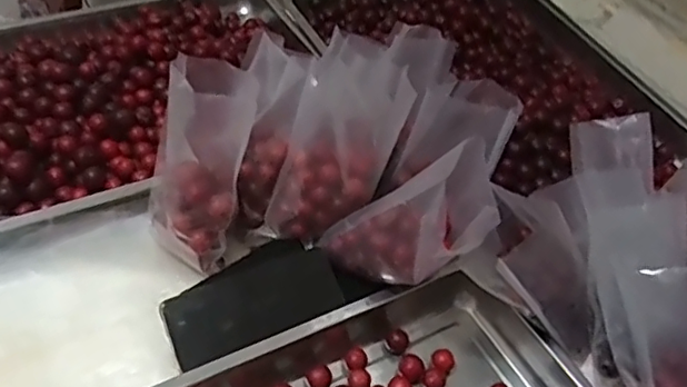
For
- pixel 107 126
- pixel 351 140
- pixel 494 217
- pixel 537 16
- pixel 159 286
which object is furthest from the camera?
pixel 537 16

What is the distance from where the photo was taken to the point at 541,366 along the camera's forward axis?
2.045ft

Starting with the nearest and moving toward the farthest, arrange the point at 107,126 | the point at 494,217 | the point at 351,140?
the point at 494,217 → the point at 351,140 → the point at 107,126

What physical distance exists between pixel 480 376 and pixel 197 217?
33.0cm

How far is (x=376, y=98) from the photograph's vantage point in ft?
1.869

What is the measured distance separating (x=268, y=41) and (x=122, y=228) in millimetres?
267

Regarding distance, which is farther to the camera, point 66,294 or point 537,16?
point 537,16

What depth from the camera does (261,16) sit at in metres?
1.013

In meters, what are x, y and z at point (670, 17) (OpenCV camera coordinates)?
(0.524, -0.282, 1.026)

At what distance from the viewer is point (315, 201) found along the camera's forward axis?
640 mm

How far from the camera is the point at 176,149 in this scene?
60.2cm

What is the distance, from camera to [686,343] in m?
0.613

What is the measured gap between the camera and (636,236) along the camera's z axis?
1.936 ft

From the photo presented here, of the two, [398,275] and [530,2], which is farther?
[530,2]

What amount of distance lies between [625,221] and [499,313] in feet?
0.494

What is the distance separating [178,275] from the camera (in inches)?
26.28

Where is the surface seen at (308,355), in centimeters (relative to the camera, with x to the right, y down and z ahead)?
(-3.5, 16.0, 63.5)

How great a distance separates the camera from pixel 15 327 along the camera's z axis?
0.589 metres

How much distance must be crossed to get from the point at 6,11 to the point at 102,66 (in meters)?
1.137

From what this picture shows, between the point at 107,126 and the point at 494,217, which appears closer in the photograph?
the point at 494,217

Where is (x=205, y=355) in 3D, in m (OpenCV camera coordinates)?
(-0.128, 0.149, 0.591)

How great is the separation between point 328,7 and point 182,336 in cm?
60.4

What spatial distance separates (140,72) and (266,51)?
234mm
